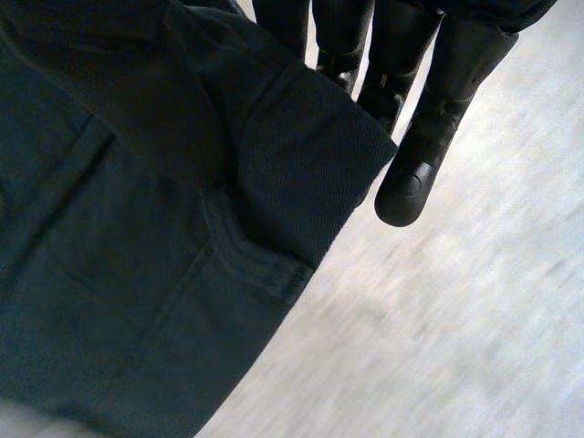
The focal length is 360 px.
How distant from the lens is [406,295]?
1.776ft

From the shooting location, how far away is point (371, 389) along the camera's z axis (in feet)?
1.670

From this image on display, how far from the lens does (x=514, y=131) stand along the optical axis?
0.604 metres

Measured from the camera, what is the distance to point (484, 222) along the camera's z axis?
1.873 feet

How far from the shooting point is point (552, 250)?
0.566m

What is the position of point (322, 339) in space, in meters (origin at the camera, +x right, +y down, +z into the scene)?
(0.049, 0.180, 0.521)

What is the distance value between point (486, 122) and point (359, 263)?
329mm

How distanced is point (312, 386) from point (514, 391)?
296 millimetres

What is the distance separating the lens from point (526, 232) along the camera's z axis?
22.45 inches

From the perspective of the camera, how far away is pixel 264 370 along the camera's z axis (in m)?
0.507

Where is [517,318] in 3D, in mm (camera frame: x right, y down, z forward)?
(349, 155, 542)

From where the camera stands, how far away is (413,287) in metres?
0.544

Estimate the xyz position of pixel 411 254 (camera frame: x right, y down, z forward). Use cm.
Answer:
(18.9, 5.9, 55.5)

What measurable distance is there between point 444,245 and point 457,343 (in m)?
0.146

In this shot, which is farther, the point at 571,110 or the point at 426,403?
the point at 571,110

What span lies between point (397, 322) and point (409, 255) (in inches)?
4.07

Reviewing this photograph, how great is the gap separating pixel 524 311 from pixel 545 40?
0.477m

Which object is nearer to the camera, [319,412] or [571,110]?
[319,412]

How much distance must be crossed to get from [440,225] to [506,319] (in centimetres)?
17.1

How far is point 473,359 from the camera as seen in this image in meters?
0.526
